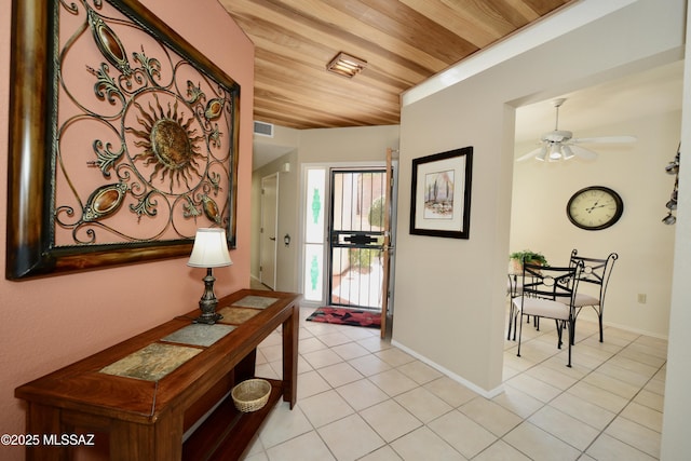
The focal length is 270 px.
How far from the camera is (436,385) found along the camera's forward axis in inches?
86.4

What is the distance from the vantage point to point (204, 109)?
153 centimetres

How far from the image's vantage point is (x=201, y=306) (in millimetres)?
1340

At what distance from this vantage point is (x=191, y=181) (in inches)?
57.3

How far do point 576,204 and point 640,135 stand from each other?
1.03 metres

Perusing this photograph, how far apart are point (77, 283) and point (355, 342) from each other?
2456 mm

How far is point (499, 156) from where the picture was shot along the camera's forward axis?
1962mm

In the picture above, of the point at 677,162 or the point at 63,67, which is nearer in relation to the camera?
the point at 63,67

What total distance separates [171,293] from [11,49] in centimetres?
103

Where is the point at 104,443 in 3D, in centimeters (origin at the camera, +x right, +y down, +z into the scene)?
(-95, 84, 108)

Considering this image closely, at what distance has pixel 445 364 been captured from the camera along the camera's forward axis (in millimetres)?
2363

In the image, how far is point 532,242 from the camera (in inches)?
174

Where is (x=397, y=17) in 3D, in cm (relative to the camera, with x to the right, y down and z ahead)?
(35, -140, 181)

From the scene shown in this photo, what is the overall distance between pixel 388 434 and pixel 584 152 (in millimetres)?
3578

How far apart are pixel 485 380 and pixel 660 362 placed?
2091 millimetres

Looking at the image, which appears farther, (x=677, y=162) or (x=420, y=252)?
(x=420, y=252)

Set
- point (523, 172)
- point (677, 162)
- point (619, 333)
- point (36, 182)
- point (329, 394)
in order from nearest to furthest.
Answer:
point (36, 182), point (677, 162), point (329, 394), point (619, 333), point (523, 172)

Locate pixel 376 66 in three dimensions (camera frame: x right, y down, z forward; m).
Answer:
(0.27, -1.42, 2.38)

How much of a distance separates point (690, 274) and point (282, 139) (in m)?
3.94

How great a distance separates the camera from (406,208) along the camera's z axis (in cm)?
279

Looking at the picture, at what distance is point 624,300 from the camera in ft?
11.5

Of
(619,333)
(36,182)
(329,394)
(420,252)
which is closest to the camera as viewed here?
(36,182)

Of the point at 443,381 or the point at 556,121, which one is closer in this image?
the point at 443,381
